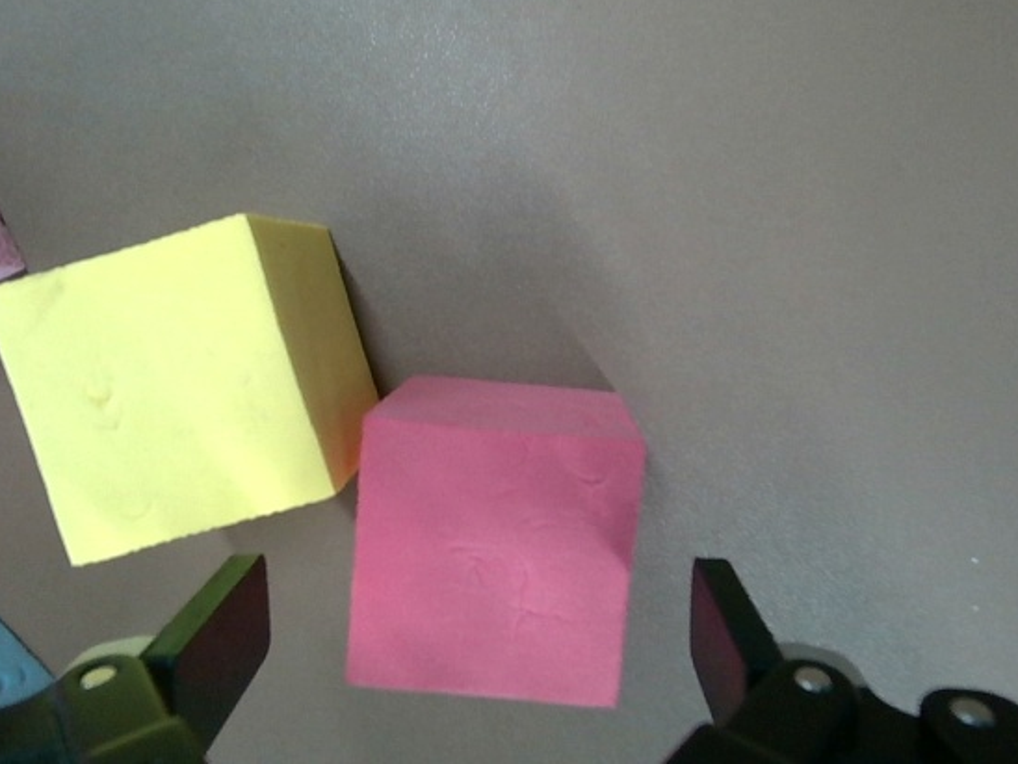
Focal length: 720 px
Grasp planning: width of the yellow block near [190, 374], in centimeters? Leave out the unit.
7.8
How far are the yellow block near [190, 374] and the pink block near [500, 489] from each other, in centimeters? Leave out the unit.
6.9
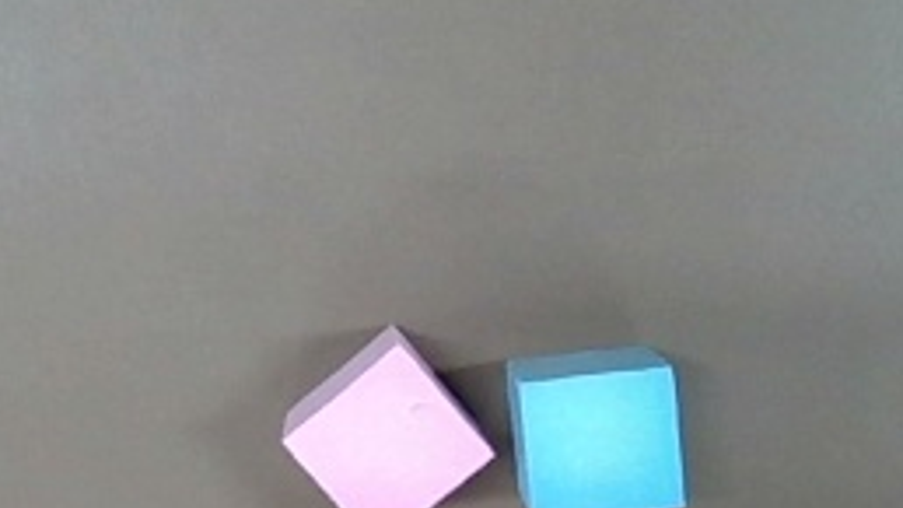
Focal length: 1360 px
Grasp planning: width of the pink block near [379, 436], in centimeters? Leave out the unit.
6.2
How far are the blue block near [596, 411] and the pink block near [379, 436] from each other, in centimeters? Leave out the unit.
8.7
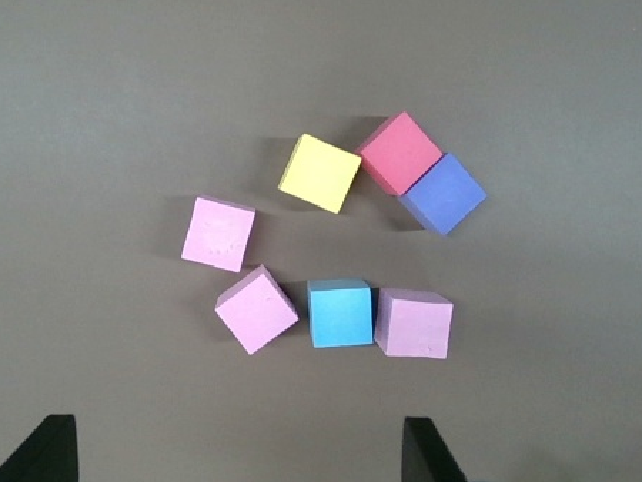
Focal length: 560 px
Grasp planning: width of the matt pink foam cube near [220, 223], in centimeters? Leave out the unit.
5.8
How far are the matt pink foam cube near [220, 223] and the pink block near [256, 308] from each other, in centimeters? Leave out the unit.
9.4
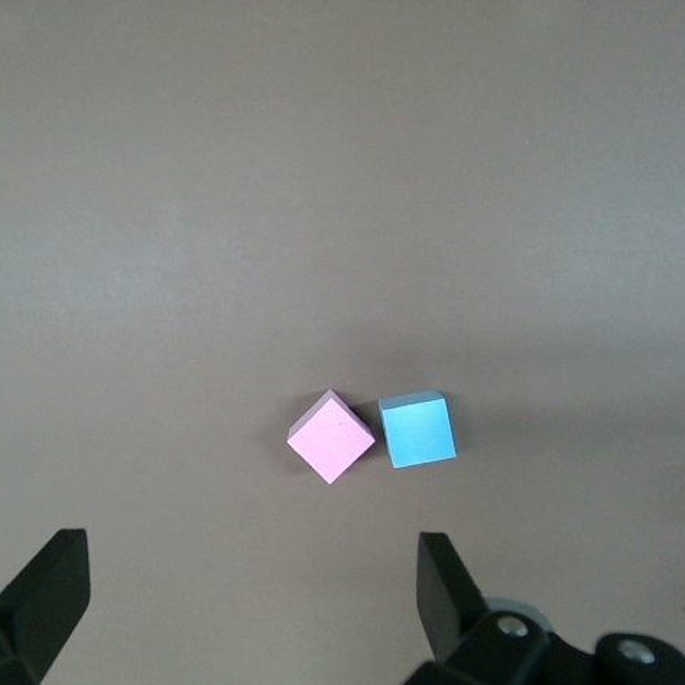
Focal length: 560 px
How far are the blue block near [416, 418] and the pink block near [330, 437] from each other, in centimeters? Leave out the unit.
8.6
